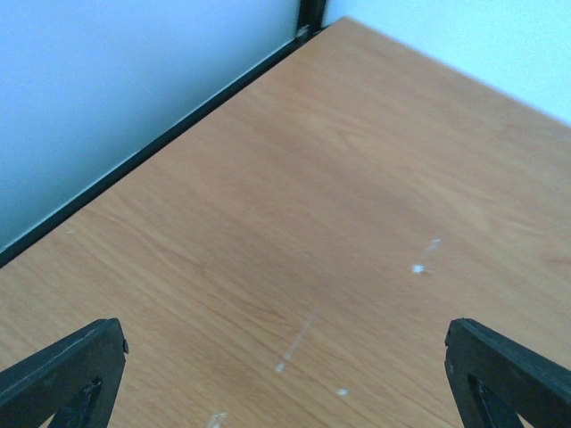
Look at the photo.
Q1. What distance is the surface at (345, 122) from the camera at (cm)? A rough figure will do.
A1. I'd estimate 34 cm.

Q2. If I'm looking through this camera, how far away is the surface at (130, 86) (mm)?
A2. Estimated at 304 mm.

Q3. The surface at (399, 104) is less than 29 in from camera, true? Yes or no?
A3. Yes

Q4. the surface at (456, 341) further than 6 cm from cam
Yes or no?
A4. Yes

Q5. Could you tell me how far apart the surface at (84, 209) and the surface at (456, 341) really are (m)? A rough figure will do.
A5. My estimate is 0.25 m.

